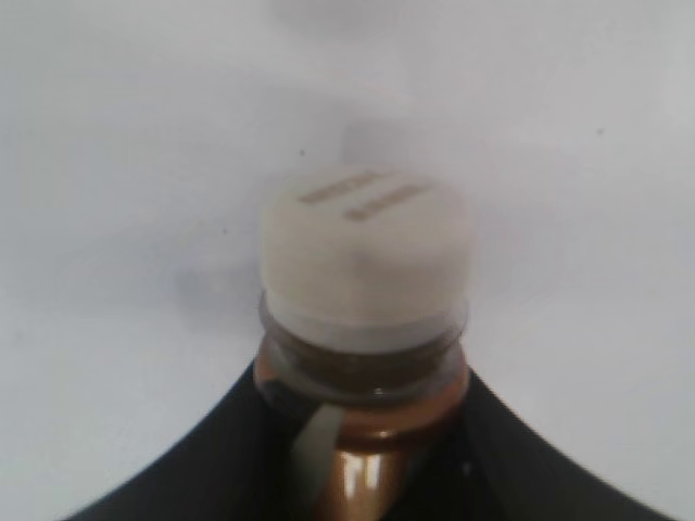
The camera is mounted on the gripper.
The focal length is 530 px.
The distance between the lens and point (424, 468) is 89 millimetres.
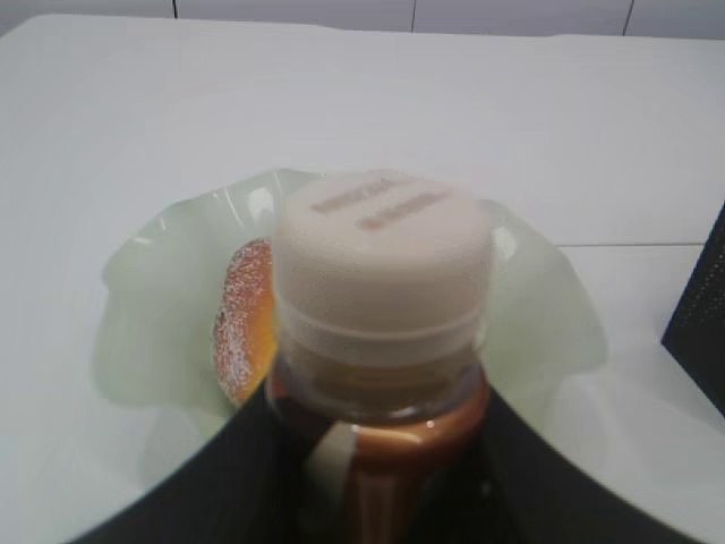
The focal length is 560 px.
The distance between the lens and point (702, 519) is 228 millimetres.
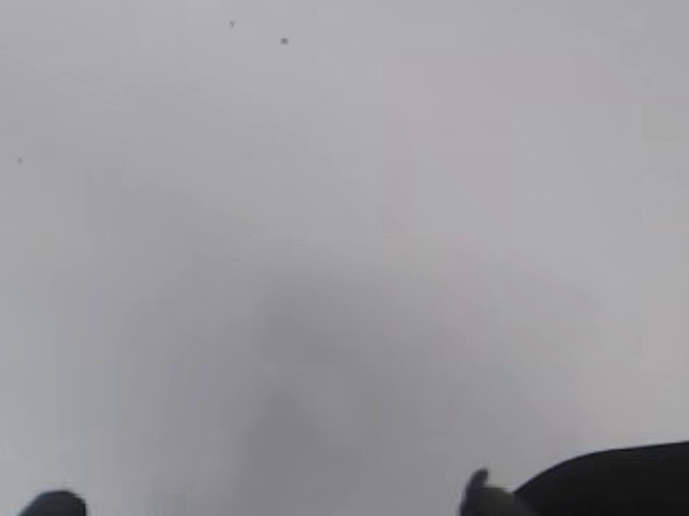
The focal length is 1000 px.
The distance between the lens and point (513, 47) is 291 millimetres.
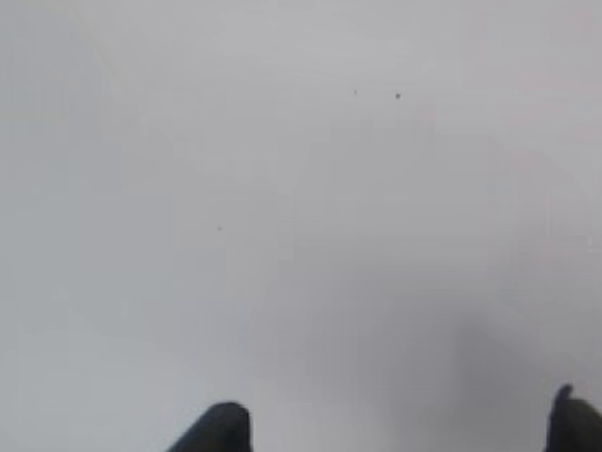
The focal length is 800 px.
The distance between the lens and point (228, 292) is 300 millimetres.
